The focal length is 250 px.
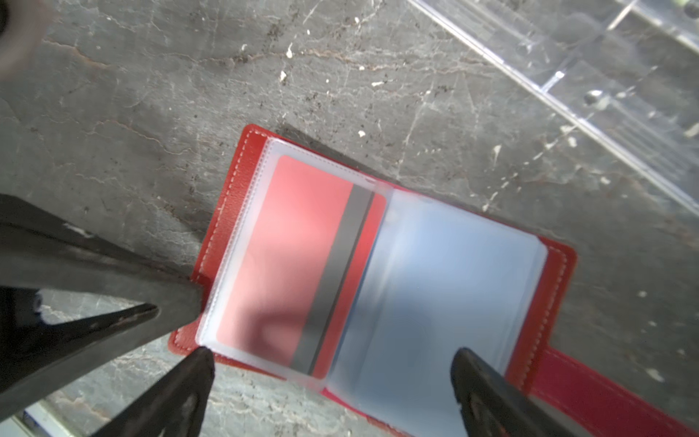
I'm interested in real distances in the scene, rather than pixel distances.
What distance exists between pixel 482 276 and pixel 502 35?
110 millimetres

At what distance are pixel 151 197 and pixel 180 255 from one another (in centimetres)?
3.8

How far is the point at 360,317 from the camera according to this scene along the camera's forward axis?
0.365 ft

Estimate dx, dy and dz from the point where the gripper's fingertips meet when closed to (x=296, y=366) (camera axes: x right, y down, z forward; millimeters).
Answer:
(-16, 12, 17)

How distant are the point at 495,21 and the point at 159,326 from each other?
0.204 m

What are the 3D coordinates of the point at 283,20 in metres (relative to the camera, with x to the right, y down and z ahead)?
(-0.029, -0.105, 0.139)

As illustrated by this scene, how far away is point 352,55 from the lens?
0.433 feet

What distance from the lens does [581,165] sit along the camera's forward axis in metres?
0.112

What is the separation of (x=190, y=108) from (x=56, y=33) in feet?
0.389

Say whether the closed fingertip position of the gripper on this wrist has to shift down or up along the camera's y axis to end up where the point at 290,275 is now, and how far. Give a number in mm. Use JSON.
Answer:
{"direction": "up", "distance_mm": 26}

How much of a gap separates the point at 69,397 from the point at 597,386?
0.915 ft

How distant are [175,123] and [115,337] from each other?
0.110m

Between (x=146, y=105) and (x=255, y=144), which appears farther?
(x=146, y=105)

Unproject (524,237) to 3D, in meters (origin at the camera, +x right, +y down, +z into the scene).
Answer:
(0.082, 0.008, 0.106)

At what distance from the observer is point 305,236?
11.1cm

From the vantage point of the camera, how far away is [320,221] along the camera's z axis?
0.111 meters

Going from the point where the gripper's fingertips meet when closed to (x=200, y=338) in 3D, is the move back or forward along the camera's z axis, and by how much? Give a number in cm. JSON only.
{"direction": "forward", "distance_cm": 1.9}

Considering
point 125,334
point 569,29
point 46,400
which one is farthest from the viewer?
point 46,400

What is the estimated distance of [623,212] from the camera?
10.9cm

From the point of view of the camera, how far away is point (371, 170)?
127 millimetres

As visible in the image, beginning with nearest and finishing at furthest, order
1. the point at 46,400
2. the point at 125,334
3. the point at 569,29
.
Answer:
the point at 125,334 → the point at 569,29 → the point at 46,400

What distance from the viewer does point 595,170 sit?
0.365 ft

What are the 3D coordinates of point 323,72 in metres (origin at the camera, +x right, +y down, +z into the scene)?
(-0.006, -0.075, 0.134)

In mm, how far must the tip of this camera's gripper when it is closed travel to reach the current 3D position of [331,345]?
17

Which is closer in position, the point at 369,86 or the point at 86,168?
the point at 369,86

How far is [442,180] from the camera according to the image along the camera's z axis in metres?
0.121

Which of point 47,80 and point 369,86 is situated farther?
point 47,80
